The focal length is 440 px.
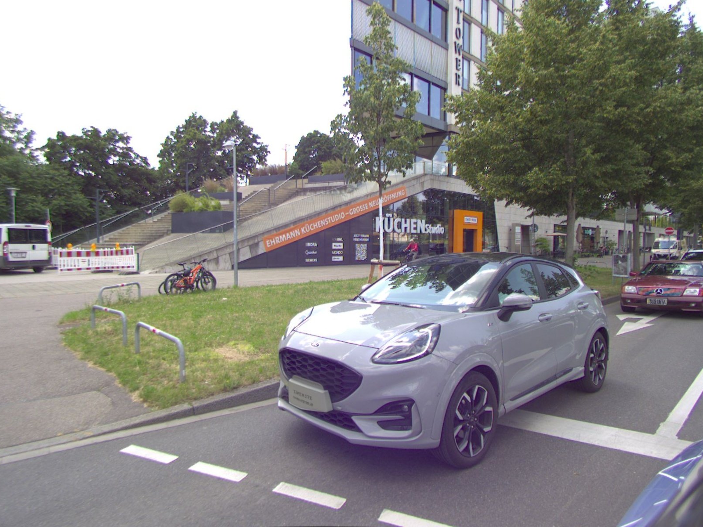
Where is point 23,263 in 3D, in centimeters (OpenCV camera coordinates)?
(-1456, -1, 1848)

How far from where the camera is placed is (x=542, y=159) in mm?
15790

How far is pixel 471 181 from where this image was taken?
54.9 ft

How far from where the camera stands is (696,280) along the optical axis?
35.2 feet

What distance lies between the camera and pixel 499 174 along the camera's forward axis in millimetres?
15326

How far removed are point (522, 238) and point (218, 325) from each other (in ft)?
129

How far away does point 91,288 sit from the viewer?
13454 mm

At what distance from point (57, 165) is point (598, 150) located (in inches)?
1641

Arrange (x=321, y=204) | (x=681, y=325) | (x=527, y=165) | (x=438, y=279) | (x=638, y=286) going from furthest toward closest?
(x=321, y=204) → (x=527, y=165) → (x=638, y=286) → (x=681, y=325) → (x=438, y=279)

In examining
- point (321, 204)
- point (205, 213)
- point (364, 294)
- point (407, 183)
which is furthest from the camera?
point (407, 183)

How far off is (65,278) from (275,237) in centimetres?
1004

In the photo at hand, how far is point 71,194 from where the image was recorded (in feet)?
122

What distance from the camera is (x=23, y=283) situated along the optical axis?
47.8 feet

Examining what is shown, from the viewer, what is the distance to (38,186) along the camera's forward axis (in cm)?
3642

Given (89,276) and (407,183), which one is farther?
(407,183)

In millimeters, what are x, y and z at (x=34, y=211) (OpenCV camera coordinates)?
(-26853, -4251, 35267)

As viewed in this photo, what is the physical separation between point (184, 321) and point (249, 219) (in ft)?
61.5

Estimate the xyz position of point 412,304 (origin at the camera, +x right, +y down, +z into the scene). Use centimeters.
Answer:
(54, 35, 389)

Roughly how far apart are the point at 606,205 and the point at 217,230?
21728 mm

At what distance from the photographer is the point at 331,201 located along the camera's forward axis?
2796cm

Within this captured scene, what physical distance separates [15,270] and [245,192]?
18989 millimetres

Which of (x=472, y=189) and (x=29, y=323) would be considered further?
(x=472, y=189)

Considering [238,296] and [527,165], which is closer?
[238,296]
